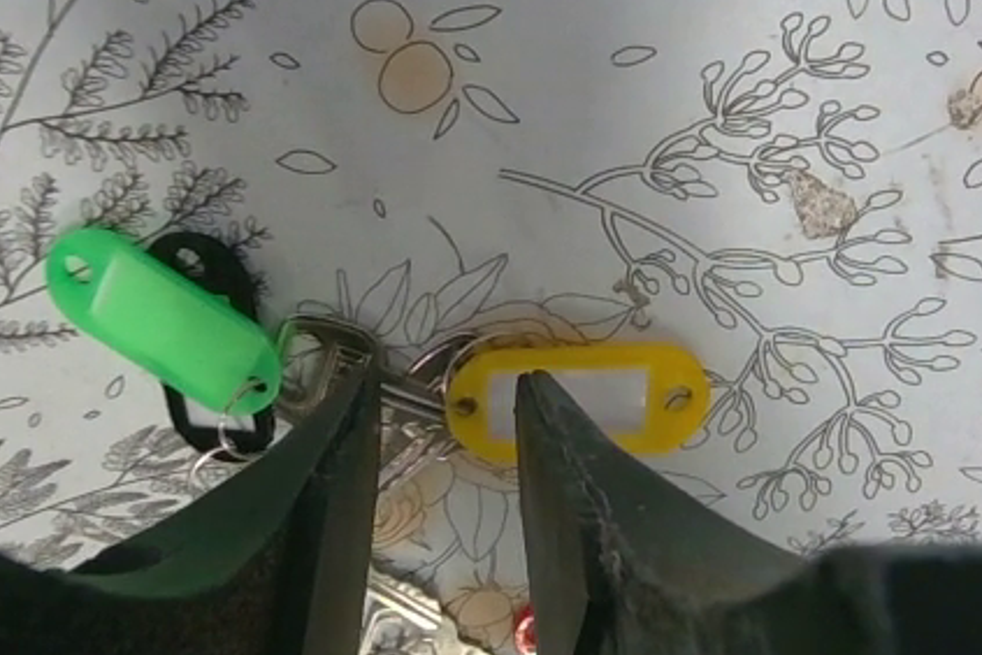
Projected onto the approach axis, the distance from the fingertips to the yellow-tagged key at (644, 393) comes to 0.4 in.
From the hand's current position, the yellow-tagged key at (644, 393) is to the right.
